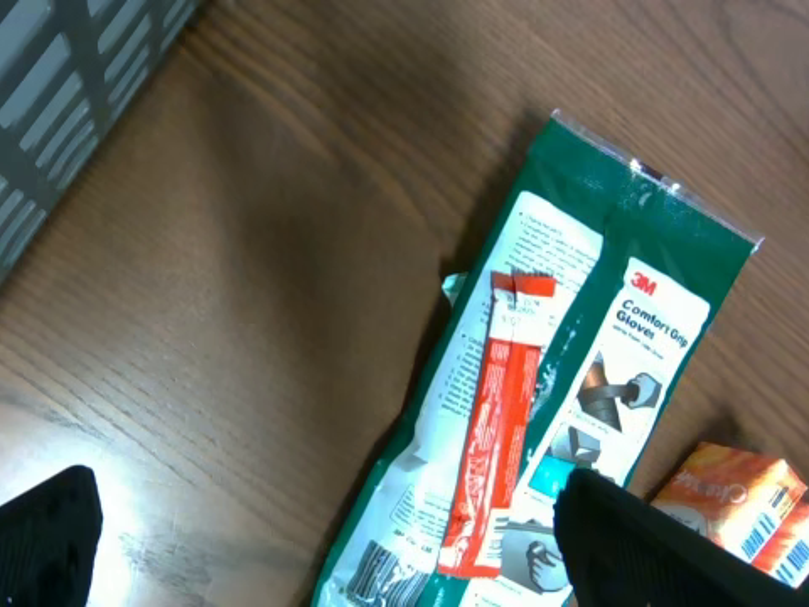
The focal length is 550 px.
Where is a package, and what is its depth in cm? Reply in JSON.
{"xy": [602, 228], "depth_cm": 27.5}
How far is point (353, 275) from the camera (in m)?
0.293
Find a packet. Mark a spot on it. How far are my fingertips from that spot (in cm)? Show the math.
Where the fingertips would meet: pixel (318, 497), depth ≈ 9.5 cm
Packet: pixel (519, 319), depth ≈ 26.8 cm
Forward = object depth − fingertip depth = 26.8 − 9.5 = 17.3 cm
Right of the fingertips ≈ 9.7 cm
Down from the fingertips ≈ -2.6 cm
Straight-line distance = √(forward² + right² + down²) = √(17.3² + 9.7² + (-2.6)²) = 20.0 cm
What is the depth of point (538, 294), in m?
0.270
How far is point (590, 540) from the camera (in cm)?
8.4
